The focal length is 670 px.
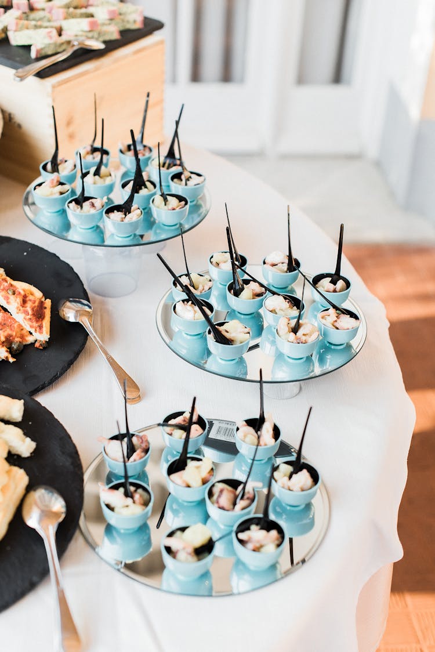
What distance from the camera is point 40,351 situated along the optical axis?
1.06 m

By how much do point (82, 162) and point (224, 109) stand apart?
2.27 m

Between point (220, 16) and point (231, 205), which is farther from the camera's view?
point (220, 16)

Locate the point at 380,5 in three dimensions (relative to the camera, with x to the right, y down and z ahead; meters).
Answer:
(0.77, -1.51, 3.14)

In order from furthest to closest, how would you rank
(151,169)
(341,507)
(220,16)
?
1. (220,16)
2. (151,169)
3. (341,507)

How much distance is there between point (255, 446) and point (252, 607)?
0.65 ft

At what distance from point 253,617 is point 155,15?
9.71 feet

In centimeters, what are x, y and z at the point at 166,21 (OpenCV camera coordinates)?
(-24, -142, 312)

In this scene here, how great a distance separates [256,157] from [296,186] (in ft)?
1.10

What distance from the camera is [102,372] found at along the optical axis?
1059 millimetres

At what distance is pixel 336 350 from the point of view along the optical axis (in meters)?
1.02

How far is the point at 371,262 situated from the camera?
2.76 meters

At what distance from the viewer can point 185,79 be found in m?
3.29

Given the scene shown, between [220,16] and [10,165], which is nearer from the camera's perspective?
[10,165]

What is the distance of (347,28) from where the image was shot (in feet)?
10.8

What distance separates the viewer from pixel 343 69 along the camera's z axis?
3406 millimetres

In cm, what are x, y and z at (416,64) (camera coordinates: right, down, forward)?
(87, -114, 289)

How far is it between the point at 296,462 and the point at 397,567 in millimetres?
975

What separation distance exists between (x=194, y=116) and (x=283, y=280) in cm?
250

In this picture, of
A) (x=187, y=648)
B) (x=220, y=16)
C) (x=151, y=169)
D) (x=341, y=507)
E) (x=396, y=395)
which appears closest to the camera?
(x=187, y=648)

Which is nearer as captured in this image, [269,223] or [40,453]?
[40,453]

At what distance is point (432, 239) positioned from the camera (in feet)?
9.60

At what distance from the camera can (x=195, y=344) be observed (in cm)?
101
